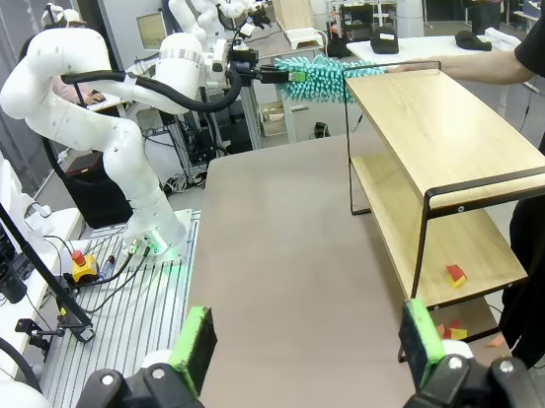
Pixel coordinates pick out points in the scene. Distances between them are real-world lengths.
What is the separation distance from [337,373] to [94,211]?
2.301 m

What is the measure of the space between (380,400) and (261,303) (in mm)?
308

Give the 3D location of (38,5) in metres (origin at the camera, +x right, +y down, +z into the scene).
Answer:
(-3.045, -2.554, 3.371)

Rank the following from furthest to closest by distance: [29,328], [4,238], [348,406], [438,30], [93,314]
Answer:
[438,30]
[4,238]
[93,314]
[29,328]
[348,406]

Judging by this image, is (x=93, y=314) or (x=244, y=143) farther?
(x=244, y=143)

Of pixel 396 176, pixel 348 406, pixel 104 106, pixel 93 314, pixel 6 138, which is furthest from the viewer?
pixel 6 138

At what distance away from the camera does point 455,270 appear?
0.472 meters

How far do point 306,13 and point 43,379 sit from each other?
7.663 feet

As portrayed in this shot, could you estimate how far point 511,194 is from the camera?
32.5cm

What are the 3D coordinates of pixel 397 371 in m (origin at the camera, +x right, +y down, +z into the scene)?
(0.208, 0.282, 0.528)

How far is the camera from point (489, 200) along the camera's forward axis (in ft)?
1.077

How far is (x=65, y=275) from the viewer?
3.354ft

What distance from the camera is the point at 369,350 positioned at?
57.0 cm

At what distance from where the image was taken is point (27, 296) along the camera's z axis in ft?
2.871

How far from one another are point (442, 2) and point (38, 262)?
6.298m

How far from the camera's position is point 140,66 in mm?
2916

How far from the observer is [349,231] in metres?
0.811

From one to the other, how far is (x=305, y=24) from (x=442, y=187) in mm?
2135

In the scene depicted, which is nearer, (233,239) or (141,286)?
(233,239)

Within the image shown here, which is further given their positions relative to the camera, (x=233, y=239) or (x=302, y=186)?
(x=302, y=186)

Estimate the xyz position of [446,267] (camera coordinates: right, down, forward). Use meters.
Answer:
(0.259, 0.095, 0.482)

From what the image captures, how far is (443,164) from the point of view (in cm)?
38.7

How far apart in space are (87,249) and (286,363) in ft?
2.963
